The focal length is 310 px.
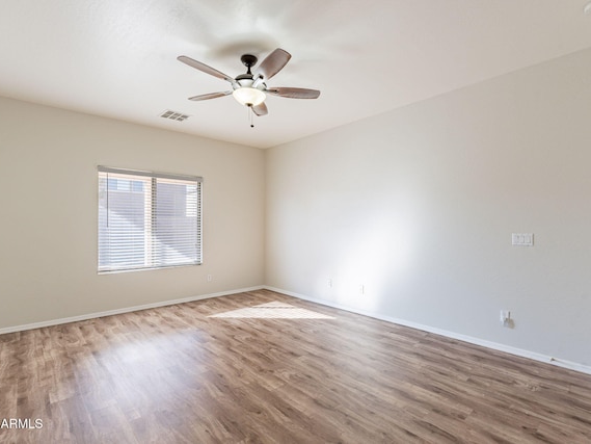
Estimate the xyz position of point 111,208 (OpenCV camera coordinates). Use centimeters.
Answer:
(-262, -19, 446)

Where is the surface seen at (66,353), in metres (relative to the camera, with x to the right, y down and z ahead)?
(-2.27, 1.30, 3.12)

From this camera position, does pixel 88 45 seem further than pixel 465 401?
Yes

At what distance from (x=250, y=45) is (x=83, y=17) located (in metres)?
1.21

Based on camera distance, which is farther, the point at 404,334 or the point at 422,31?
the point at 404,334

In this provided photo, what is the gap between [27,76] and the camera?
3168mm

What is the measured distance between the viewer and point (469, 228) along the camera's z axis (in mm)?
3353

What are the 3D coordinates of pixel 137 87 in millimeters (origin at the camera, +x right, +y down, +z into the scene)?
(-1726, -1467, 3418)

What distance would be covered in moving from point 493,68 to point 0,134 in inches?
214

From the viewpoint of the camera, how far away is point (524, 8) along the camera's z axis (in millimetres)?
2141

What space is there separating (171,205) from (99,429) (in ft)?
11.7

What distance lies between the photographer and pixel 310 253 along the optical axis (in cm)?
527

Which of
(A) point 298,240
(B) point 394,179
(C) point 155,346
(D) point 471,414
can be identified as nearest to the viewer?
(D) point 471,414

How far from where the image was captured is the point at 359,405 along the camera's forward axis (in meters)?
2.19

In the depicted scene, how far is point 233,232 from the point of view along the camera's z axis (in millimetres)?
5734

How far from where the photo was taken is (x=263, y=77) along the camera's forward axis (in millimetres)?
2645

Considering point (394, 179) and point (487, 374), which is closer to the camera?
point (487, 374)

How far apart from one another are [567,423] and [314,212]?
381 centimetres

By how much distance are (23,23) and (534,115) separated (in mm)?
4361

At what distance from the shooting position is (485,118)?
3.22 meters

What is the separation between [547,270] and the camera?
2.84 meters

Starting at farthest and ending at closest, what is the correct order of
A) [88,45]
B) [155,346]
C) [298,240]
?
[298,240] → [155,346] → [88,45]

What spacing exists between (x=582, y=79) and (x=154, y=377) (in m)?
4.47
